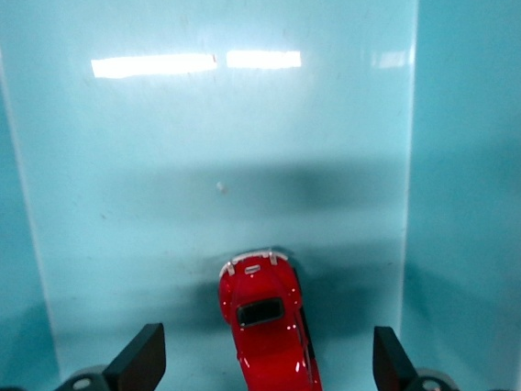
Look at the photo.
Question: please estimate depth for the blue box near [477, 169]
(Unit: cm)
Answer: 15.4 cm

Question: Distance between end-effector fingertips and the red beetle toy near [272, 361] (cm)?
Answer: 3.5 cm

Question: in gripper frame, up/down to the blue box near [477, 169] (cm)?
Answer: 7.6 cm up

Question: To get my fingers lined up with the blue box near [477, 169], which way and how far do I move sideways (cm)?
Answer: 9.0 cm right

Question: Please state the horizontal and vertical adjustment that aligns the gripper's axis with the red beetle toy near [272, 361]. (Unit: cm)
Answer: 0.1 cm left; 2.7 cm down

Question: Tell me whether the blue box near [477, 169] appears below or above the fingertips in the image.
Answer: above

